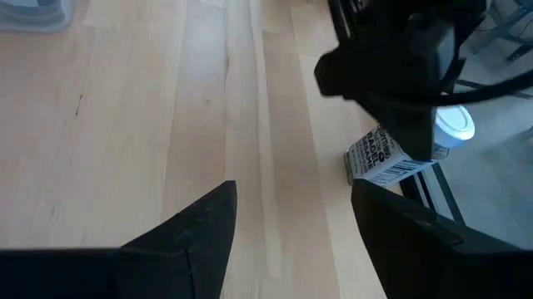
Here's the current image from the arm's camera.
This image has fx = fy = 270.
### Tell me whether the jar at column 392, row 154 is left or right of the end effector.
Relative to the gripper, the jar at column 392, row 154 is on the right.

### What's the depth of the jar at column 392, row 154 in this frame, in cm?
The camera depth at the jar at column 392, row 154 is 22.3 centimetres.

